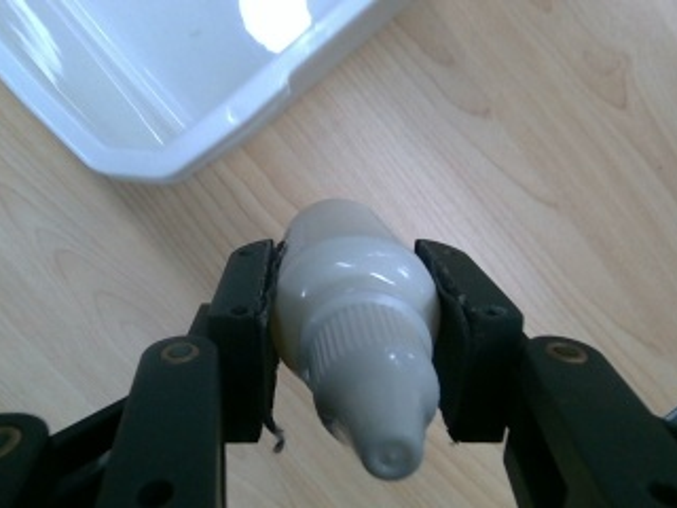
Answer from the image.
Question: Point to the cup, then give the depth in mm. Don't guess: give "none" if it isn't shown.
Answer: none

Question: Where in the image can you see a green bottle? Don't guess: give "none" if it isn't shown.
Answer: none

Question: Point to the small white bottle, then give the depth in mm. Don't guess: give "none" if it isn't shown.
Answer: [356, 318], 74 mm

